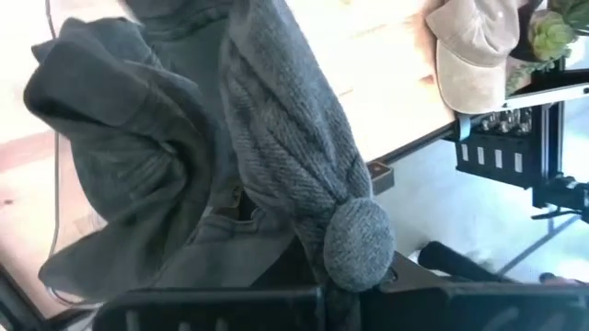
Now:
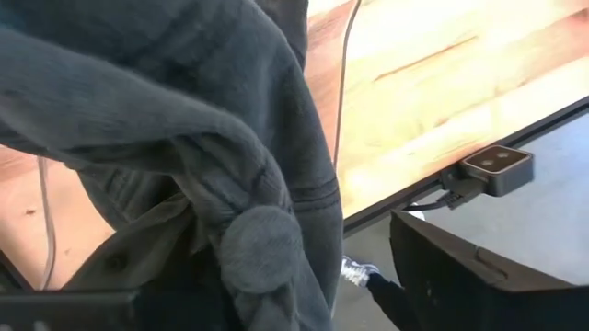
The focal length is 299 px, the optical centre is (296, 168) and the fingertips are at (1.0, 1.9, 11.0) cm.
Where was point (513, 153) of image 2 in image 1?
[383, 167]
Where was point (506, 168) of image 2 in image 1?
[377, 177]
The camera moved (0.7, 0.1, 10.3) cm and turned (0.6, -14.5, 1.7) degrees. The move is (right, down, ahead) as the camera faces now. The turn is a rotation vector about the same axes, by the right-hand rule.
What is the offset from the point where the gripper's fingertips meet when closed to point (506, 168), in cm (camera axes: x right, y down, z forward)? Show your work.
Same point in image 1: (377, 177)
Lens distortion: too large to triangulate
Depth ≈ 27.2 cm
Right of the camera ≈ 19.3 cm
Down from the camera ≈ 0.0 cm
From the fingertips = (right, down, depth) - fingertips = (19.3, 0.0, 27.2) - (1.0, 1.9, 11.0) = (18.3, -1.9, 16.2) cm
Between the fingers? no
